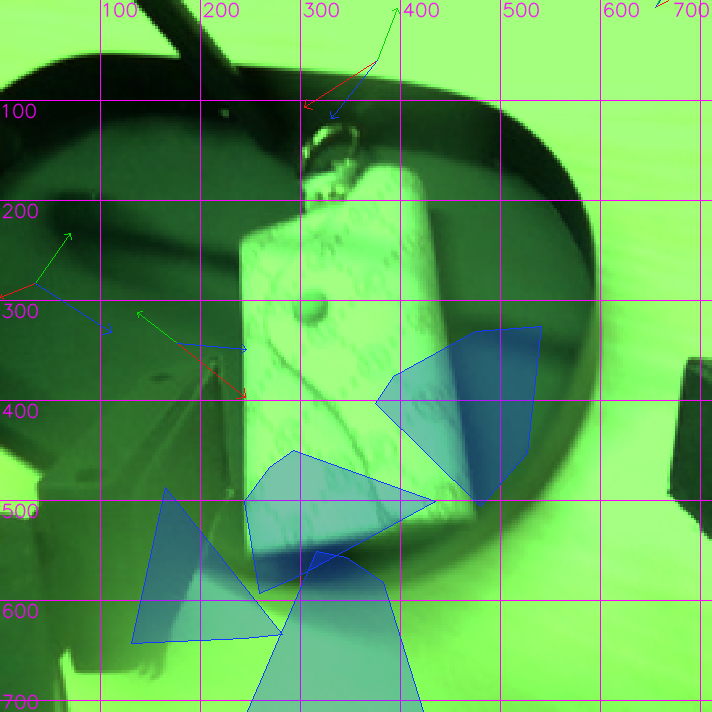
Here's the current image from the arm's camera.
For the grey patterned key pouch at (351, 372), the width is 6 cm.
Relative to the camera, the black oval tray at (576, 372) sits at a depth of 15 cm.
